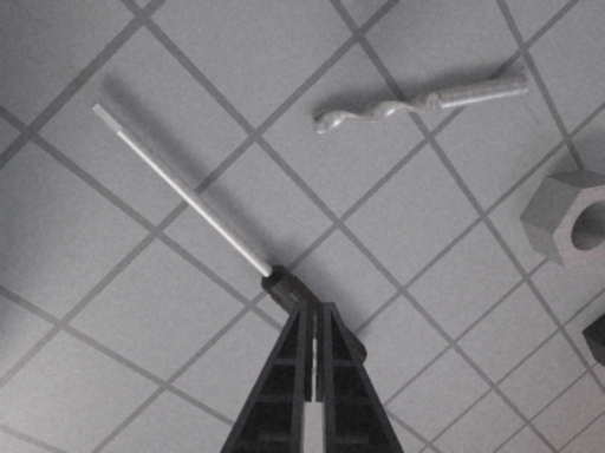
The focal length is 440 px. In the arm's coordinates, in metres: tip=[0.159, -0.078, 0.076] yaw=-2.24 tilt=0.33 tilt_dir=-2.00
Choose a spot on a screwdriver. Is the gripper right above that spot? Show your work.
Screwdriver: at (272, 274)
Where the gripper would land: (266, 232)
Error right in the picture ≈ 0.000 m
Error up in the picture ≈ -0.013 m
Picture right, in the arm's axes = (cos(yaw), sin(yaw)) = (cos(-2.24), sin(-2.24)) = (-0.620, -0.784)
Picture up, in the arm's axes = (-sin(yaw), cos(yaw)) = (0.784, -0.620)
Move = error right × picture right + error up × picture up = 0.000 × (-0.620, -0.784) + (-0.013) × (0.784, -0.620) = (-0.010, 0.008) m
Target = tip + move = (0.159, -0.078) + (-0.010, 0.008) = (0.149, -0.070) m
Length of the move = √((-0.010)² + 0.008²) = 0.013 m
Lined up (within 0.02 m)? 0.013 < 0.02, so yes
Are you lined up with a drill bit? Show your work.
Drill bit: at (424, 103)
Where the gripper would land: (266, 232)
Error right in the picture ≈ 0.061 m
Error up in the picture ≈ 0.049 m
Picture right, in the arm's axes = (cos(yaw), sin(yaw)) = (cos(-2.24), sin(-2.24)) = (-0.620, -0.784)
Picture up, in the arm's axes = (-sin(yaw), cos(yaw)) = (0.784, -0.620)
Move = error right × picture right + error up × picture up = 0.061 × (-0.620, -0.784) + 0.049 × (0.784, -0.620) = (0.001, -0.078) m
Target = tip + move = (0.159, -0.078) + (0.001, -0.078) = (0.160, -0.156) m
Length of the move = √(0.001² + (-0.078)²) = 0.078 m
Lined up (within 0.02 m)? 0.078 ≥ 0.02, so no
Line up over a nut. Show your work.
Nut: at (560, 214)
Where the gripper would land: (266, 232)
Error right in the picture ≈ 0.125 m
Error up in the picture ≈ 0.001 m
Picture right, in the arm's axes = (cos(yaw), sin(yaw)) = (cos(-2.24), sin(-2.24)) = (-0.620, -0.784)
Picture up, in the arm's axes = (-sin(yaw), cos(yaw)) = (0.784, -0.620)
Move = error right × picture right + error up × picture up = 0.125 × (-0.620, -0.784) + 0.001 × (0.784, -0.620) = (-0.077, -0.099) m
Target = tip + move = (0.159, -0.078) + (-0.077, -0.099) = (0.082, -0.177) m
Length of the move = √((-0.077)² + (-0.099)²) = 0.125 m
Already lined up (within 0.02 m)? 0.125 ≥ 0.02, so no
